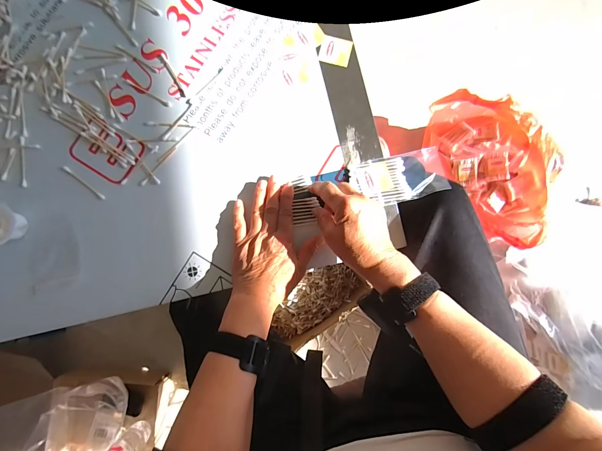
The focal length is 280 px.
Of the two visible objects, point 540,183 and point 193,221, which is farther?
point 540,183

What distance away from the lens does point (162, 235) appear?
390 millimetres

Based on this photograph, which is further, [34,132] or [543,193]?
[543,193]

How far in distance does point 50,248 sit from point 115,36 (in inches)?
12.28

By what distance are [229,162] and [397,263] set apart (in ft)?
0.86

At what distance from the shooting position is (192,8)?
0.42 metres

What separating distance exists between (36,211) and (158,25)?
1.029 feet

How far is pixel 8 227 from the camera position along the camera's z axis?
1.193ft

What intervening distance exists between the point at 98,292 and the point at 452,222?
0.47m

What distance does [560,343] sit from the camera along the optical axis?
0.55m

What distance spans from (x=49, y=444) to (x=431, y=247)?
3.378ft

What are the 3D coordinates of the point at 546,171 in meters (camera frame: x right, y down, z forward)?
(0.599, -0.132, 0.695)

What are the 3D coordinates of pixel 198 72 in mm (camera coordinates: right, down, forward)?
(-148, -220, 410)

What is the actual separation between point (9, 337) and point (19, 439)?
58.0cm

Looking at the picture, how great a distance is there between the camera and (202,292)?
15.26 inches

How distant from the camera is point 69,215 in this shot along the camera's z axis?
388mm

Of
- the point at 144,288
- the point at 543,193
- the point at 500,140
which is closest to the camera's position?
the point at 144,288

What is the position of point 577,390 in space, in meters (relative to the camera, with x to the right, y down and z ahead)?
(0.564, 0.337, 0.581)

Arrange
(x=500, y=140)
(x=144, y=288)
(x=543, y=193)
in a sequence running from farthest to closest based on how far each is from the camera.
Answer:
(x=500, y=140), (x=543, y=193), (x=144, y=288)

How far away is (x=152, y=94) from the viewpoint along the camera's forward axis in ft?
1.33

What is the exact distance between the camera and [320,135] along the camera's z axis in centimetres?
40.7

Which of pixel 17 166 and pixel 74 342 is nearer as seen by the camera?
pixel 17 166

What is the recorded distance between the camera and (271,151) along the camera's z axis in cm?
40.4
